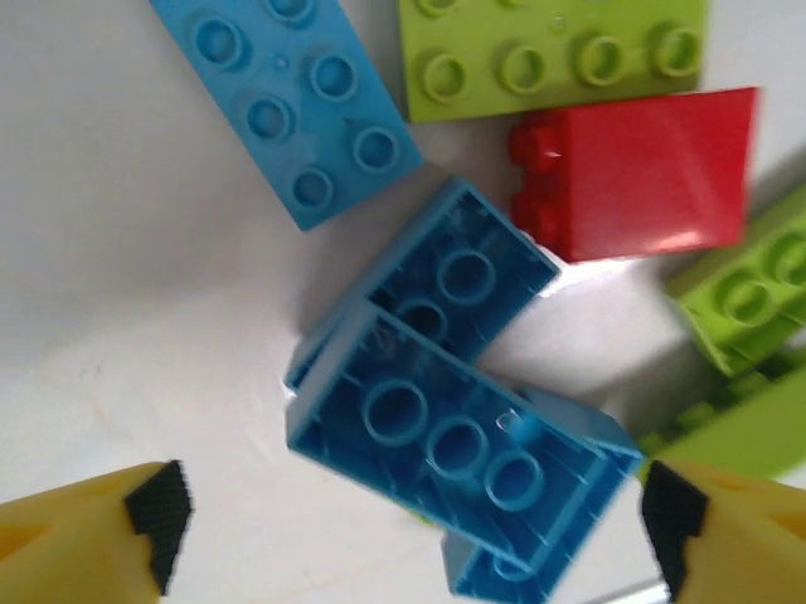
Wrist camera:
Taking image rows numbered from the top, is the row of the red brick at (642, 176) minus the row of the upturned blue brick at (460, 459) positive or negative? Negative.
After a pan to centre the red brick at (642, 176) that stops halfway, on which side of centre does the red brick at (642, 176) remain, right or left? Right.
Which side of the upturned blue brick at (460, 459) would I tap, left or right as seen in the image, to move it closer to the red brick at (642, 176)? Left.
